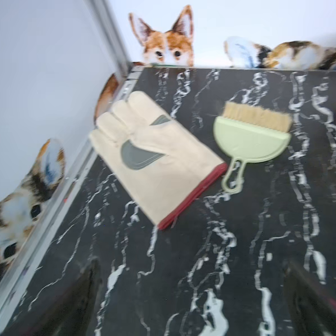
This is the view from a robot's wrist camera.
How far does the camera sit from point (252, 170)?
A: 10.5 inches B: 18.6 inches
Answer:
A
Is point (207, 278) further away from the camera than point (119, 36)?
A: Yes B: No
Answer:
B
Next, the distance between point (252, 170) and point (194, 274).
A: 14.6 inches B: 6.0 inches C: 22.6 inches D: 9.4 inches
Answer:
B
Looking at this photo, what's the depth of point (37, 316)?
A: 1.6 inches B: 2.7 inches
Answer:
B
